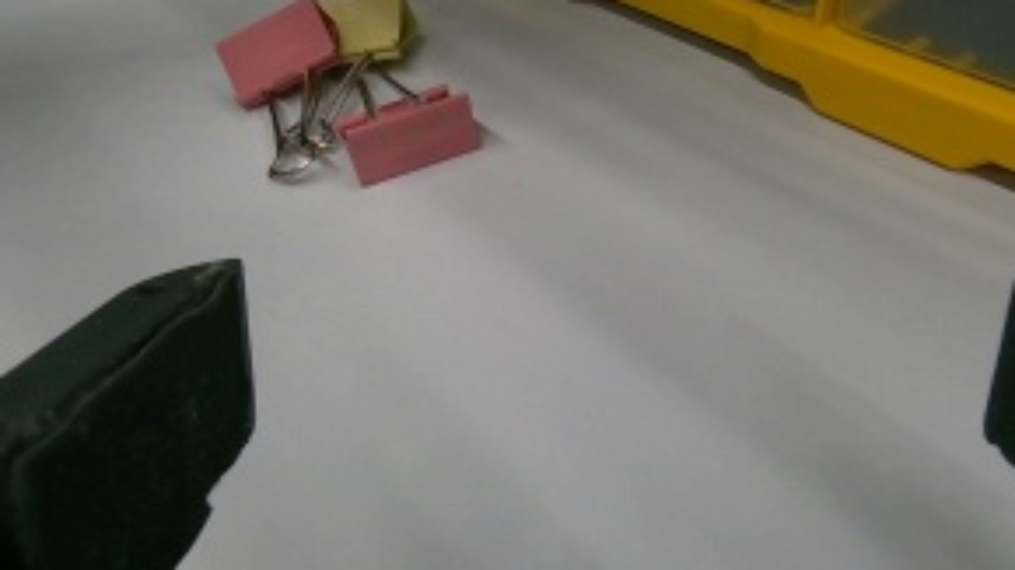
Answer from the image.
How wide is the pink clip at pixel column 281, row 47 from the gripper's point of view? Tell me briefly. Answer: Looks like 1.1 inches.
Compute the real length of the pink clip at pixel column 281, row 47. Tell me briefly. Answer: I make the pink clip at pixel column 281, row 47 about 1.7 inches.
